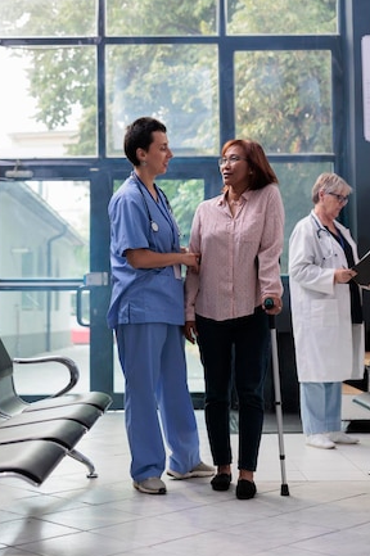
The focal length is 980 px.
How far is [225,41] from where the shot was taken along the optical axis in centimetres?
698

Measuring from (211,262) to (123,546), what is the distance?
124 cm

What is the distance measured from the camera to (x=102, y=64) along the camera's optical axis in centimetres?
698

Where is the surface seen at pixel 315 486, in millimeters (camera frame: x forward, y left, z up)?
(4065, -535, -853)

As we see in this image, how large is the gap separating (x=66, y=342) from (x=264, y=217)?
3.41m

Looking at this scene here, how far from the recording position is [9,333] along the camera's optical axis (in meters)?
6.92

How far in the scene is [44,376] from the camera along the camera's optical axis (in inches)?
273

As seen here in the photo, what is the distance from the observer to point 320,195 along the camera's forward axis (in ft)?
17.0

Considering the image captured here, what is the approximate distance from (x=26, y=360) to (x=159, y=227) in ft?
2.96

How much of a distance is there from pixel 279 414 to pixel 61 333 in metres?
3.39

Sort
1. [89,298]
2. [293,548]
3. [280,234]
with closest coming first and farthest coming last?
[293,548], [280,234], [89,298]

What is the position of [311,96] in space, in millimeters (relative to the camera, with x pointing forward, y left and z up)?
(7019, -904, 1294)

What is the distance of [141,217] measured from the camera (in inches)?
151

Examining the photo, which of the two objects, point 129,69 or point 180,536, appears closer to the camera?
point 180,536

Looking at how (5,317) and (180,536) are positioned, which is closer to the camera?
(180,536)

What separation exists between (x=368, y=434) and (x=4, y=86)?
3.52 m

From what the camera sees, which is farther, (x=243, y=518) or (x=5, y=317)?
(x=5, y=317)

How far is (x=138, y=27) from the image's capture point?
6.99m

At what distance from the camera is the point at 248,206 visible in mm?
3862

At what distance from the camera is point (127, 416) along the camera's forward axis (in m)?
3.83

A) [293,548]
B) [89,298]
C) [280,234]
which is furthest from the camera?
[89,298]

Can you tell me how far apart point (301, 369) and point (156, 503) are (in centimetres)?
166

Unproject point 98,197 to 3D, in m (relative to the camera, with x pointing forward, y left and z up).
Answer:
(6.94, 0.61, 0.57)
